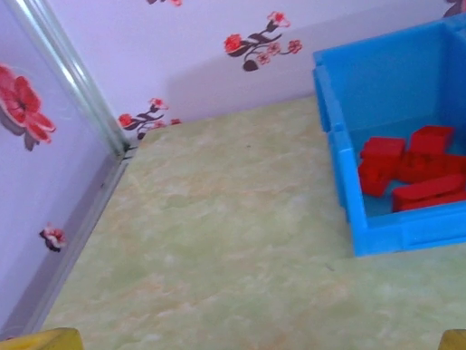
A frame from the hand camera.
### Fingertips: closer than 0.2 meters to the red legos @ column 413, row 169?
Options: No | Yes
No

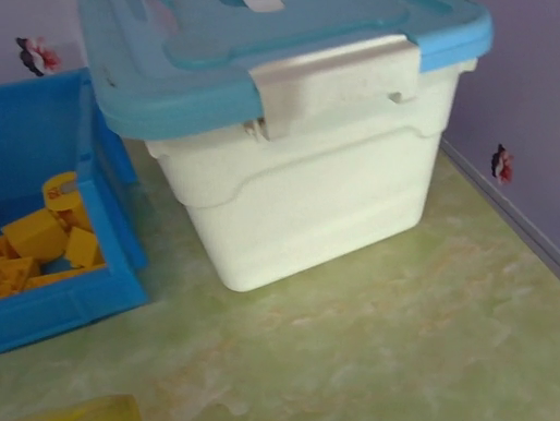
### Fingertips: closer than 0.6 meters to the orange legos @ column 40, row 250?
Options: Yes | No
Yes

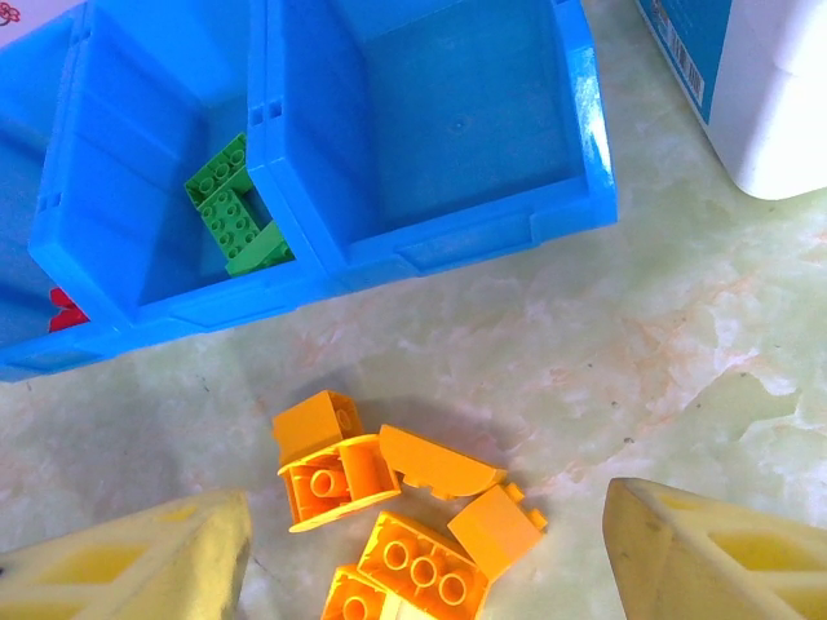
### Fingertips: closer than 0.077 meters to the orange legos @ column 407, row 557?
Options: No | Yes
No

